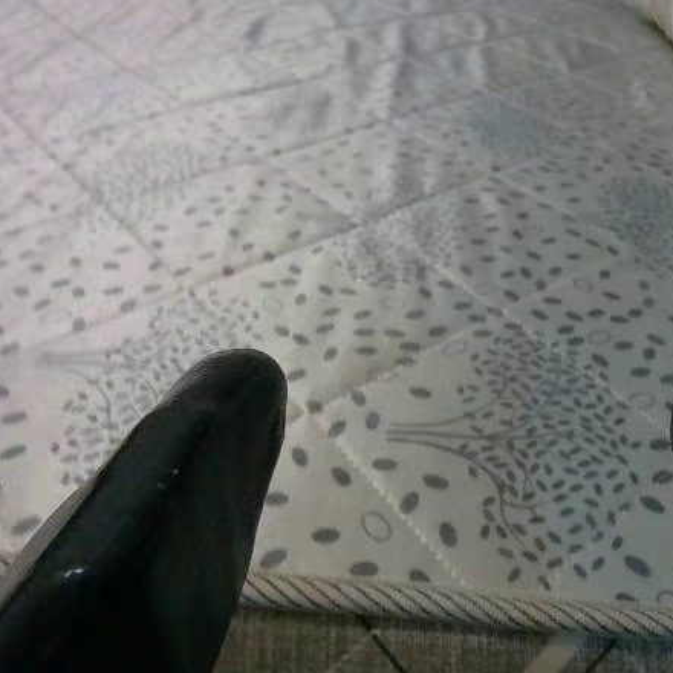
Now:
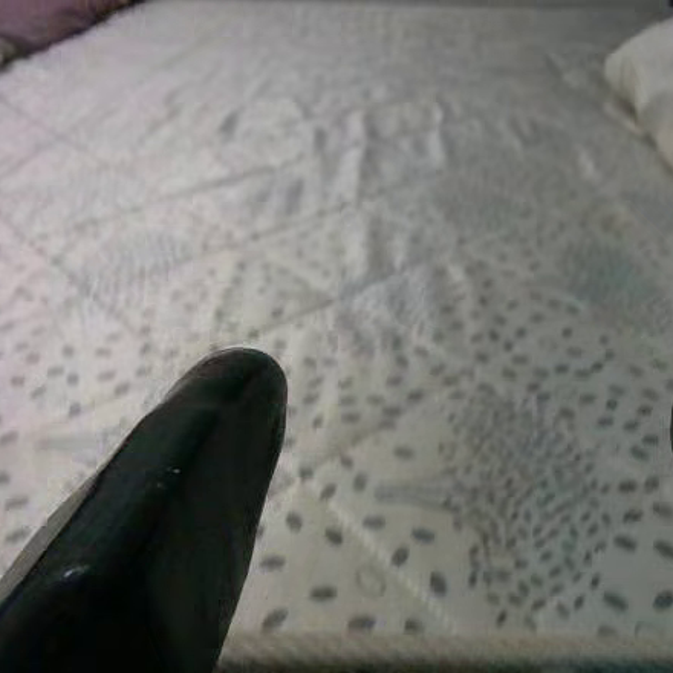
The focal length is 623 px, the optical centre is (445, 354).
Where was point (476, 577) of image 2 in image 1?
[489, 529]
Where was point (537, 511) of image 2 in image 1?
[560, 464]
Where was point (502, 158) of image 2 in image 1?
[547, 81]
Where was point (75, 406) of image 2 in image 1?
[79, 320]
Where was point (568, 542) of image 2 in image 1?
[591, 499]
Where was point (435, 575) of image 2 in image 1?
[445, 525]
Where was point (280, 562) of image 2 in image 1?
[283, 498]
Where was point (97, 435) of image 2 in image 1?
[100, 352]
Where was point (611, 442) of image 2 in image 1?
[645, 396]
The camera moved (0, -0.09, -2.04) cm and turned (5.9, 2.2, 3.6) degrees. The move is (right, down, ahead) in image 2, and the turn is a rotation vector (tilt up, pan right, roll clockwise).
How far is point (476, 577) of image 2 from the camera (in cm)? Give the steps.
In image 1: (489, 529)
Lens distortion: small
With the camera's turn undone = (489, 529) rotated by (-5.9, -2.2, -3.6) degrees = (479, 597)
Parallax in y = 597 − 577 = 20 px
Pixels from centre = 597 − 354 = 243 px
Depth = (focal length × move down − pixels from centre × move ahead) / parallax = (623 × (-0.09) − 243 × (-2.04)) / 20 = (-56.07 − (-495.72)) / 20 = 439.65 / 20 = 22.0 cm
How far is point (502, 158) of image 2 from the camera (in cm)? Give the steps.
In image 1: (547, 81)
Lens distortion: small
With the camera's turn undone = (547, 81) rotated by (-5.9, -2.2, -3.6) degrees = (505, 151)
Parallax in y = 151 − 158 = -7 px, too small to triangulate
Depth by eye ≈ 55.4 cm
